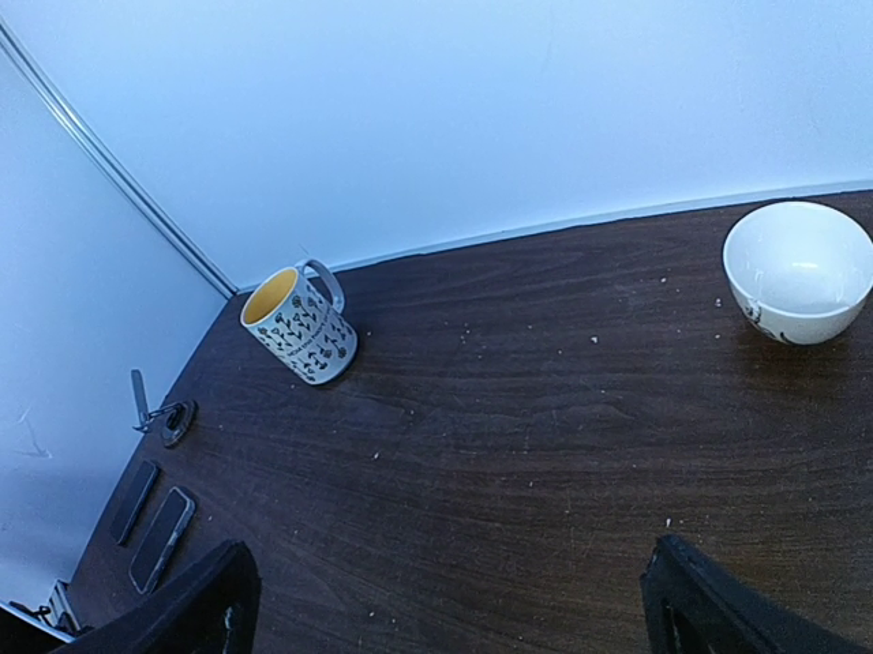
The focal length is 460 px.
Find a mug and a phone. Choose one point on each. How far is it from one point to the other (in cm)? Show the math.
Mug: pixel (287, 314), depth ≈ 46.3 cm
Phone: pixel (178, 510), depth ≈ 49.9 cm
Offset in the image plane ≈ 31.1 cm
Depth offset = 49.9 - 46.3 = 3.6 cm
Distance = sqrt(offset in the image plane^2 + depth offset^2) = sqrt(31.1^2 + 3.6^2) = 31.3 cm
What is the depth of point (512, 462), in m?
0.346
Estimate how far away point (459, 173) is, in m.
0.531
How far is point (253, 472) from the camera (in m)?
0.495
